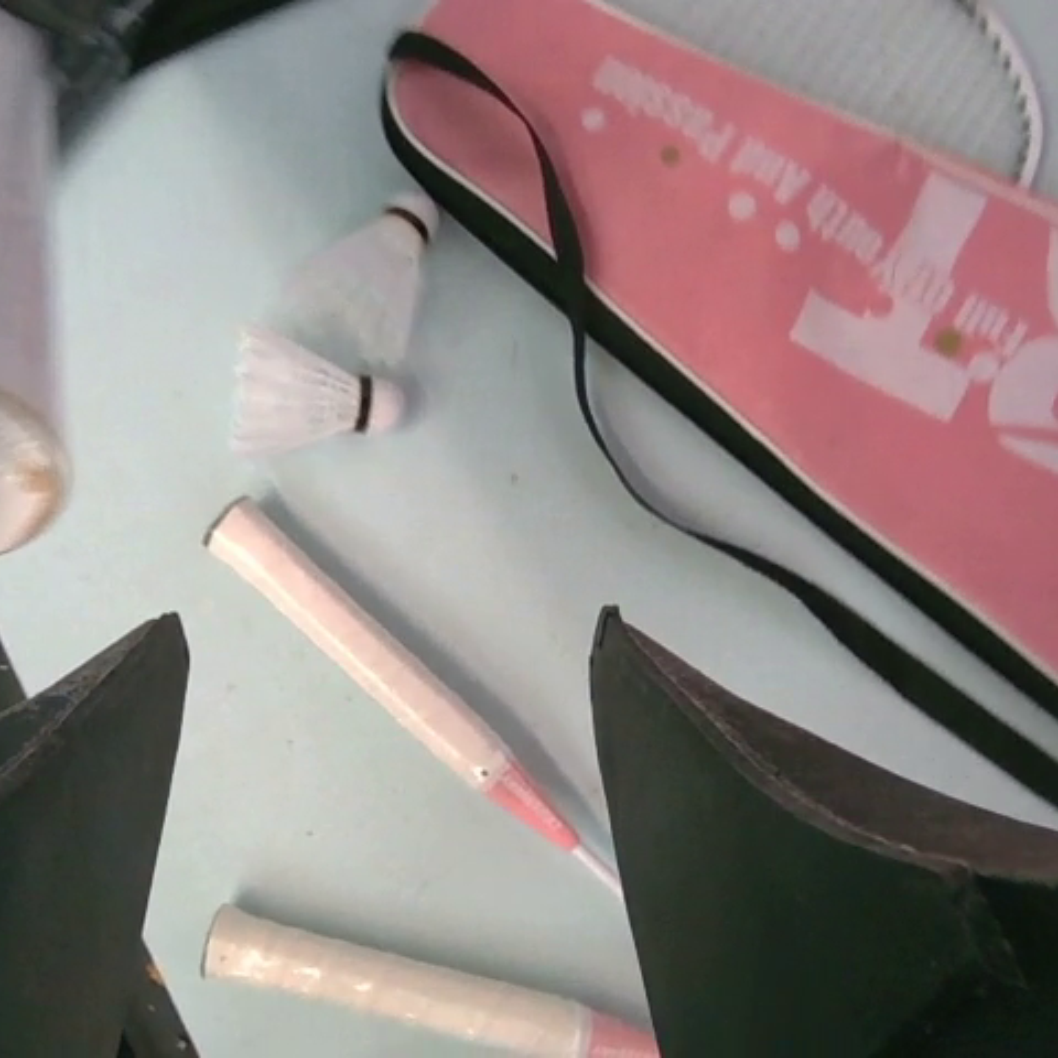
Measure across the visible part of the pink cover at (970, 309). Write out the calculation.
Physical size ≈ 16.8 cm
Edges: (824, 492), (1055, 205)
Size in pixels = √((1055 - 824)² + (492 - 205)²) = 368 px
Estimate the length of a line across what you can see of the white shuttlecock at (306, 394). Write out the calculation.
Physical size ≈ 8.1 cm
Edges: (237, 390), (404, 402)
Size in pixels = √((404 - 237)² + (402 - 390)²) = 167 px
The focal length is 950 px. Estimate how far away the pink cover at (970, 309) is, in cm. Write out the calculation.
Distance = focal length · physical size / size in pixels = 950 · 16.8 / 368 = 43.4 cm
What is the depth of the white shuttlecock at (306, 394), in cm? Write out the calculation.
Distance = focal length · physical size / size in pixels = 950 · 8.1 / 167 = 46.1 cm
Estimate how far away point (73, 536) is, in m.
0.45
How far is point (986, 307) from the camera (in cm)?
41.8
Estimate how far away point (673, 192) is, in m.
0.42
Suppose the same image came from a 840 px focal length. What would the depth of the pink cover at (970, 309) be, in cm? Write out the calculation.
Distance = focal length · physical size / size in pixels = 840 · 16.8 / 368 = 38.3 cm
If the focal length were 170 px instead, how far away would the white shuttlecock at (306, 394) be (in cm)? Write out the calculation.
Distance = focal length · physical size / size in pixels = 170 · 8.1 / 167 = 8.2 cm
